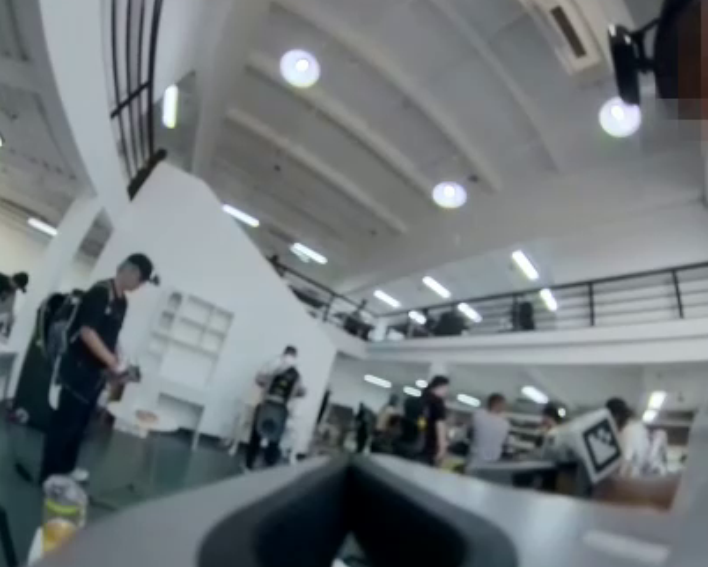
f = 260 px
> Compute the depth of the spot at (567, 476) in camera coordinates.
0.20 m
> Compute the depth of the spot at (434, 141) in camera coordinates.
5.10 m
> Compute the depth of the spot at (411, 104) in camera coordinates.
4.57 m
> Compute the depth of the spot at (395, 263) in camera coordinates.
7.52 m
